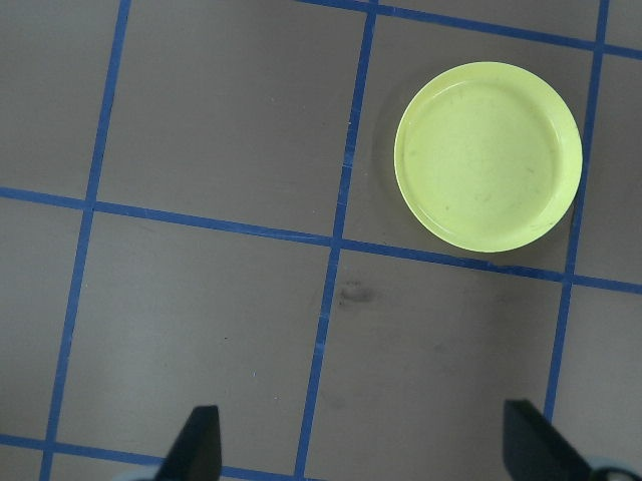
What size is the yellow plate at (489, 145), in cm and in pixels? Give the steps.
Real size ≈ 18.3 cm
Opposite edges: (488, 62), (488, 251)
Size in pixels = 251 − 62 = 189 px
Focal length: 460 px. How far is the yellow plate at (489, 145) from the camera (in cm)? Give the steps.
Distance = focal length × real size / size in pixels = 460 × 18.3 / 189 = 44.5 cm
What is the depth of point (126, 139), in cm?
45.4
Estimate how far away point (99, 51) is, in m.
0.454
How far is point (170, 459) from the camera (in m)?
0.114
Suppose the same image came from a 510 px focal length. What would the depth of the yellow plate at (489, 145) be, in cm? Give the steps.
Distance = focal length × real size / size in pixels = 510 × 18.3 / 189 = 49.4 cm
